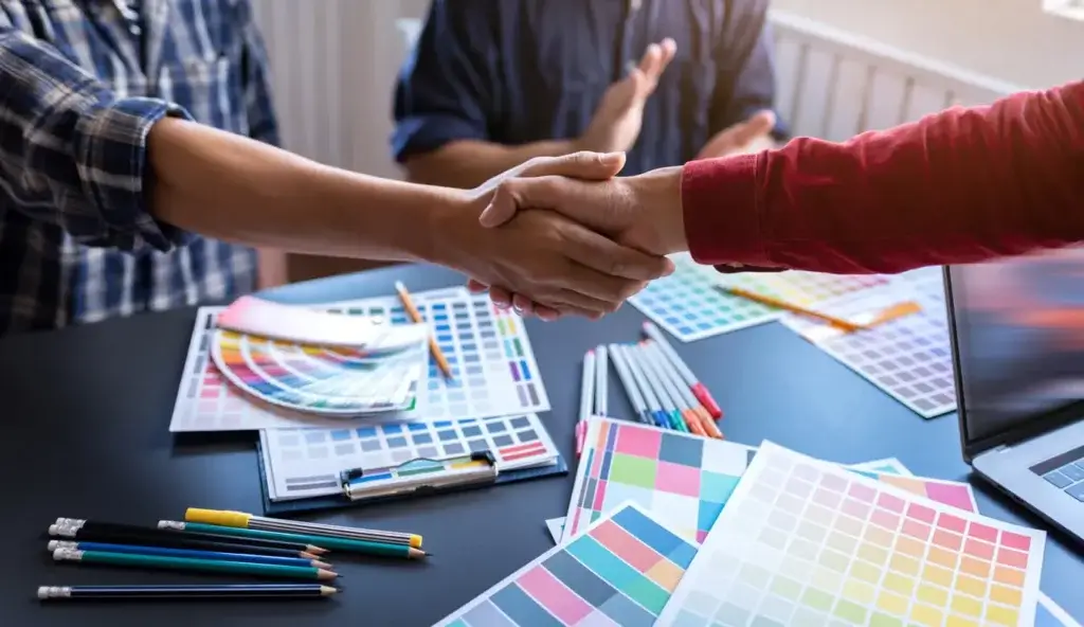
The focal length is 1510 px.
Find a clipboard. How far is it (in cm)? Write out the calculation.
Pixel: (373, 500)
Edge pixels: (263, 498), (566, 475)
Size in the image = √((566 − 263)² + (498 − 475)²) = 304 px
Physical size ≈ 21.6 cm
Distance from the camera = focal length × physical size ÷ size in the image = 1510 × 21.6 ÷ 304 = 107.3 cm
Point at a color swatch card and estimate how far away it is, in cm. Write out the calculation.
Pixel: (455, 330)
Edge pixels: (179, 393), (534, 354)
Size in the image = √((534 − 179)² + (393 − 354)²) = 357 px
Physical size ≈ 28.9 cm
Distance from the camera = focal length × physical size ÷ size in the image = 1510 × 28.9 ÷ 357 = 122.2 cm
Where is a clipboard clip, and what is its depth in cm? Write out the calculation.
Pixel: (419, 477)
Edge pixels: (342, 486), (495, 466)
Size in the image = √((495 − 342)² + (486 − 466)²) = 154 px
Physical size ≈ 11.2 cm
Distance from the camera = focal length × physical size ÷ size in the image = 1510 × 11.2 ÷ 154 = 109.8 cm
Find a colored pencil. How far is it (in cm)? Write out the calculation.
Pixel: (185, 592)
Edge pixels: (38, 592), (337, 590)
Size in the image = √((337 − 38)² + (592 − 590)²) = 299 px
Physical size ≈ 19.5 cm
Distance from the camera = focal length × physical size ÷ size in the image = 1510 × 19.5 ÷ 299 = 98.5 cm
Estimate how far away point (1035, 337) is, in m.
1.179
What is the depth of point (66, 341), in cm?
123.8
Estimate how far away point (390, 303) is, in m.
1.330
